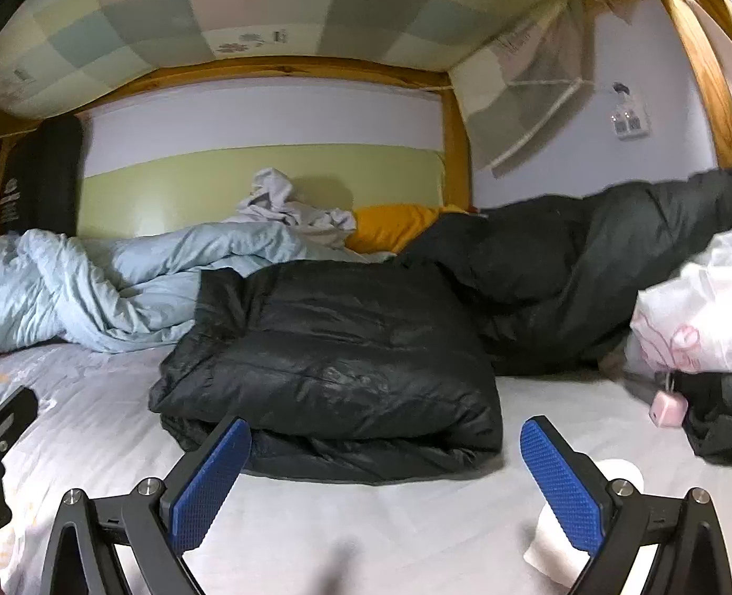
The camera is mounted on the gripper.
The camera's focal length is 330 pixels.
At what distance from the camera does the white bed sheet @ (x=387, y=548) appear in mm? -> 145
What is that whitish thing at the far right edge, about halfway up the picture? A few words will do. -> A white plastic bag with a pinkish-red print
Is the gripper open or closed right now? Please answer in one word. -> Open
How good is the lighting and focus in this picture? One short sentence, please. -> The scene is evenly lit and mostly clear, though a little soft in detail.
